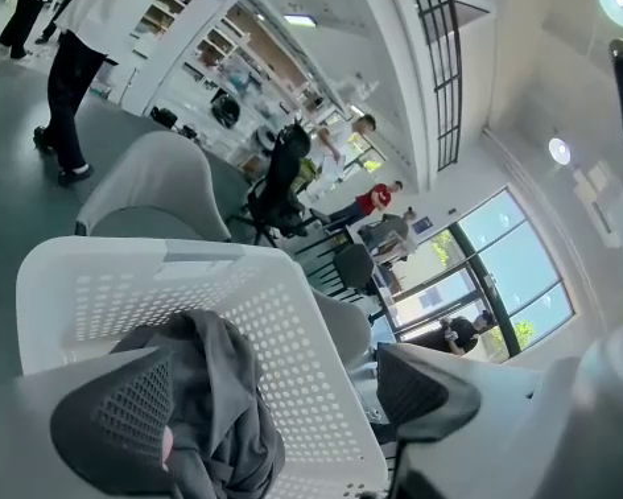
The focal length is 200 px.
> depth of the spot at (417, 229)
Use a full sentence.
From the lens, the spot at (417, 229) is about 471.1 centimetres away.
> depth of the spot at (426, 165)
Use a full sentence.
From the lens, the spot at (426, 165) is about 387.2 centimetres away.
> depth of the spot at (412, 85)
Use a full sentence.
From the lens, the spot at (412, 85) is about 216.8 centimetres away.
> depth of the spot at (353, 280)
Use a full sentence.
From the lens, the spot at (353, 280) is about 213.1 centimetres away.
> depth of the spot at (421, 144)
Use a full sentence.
From the lens, the spot at (421, 144) is about 326.8 centimetres away.
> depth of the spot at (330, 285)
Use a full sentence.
From the lens, the spot at (330, 285) is about 295.9 centimetres away.
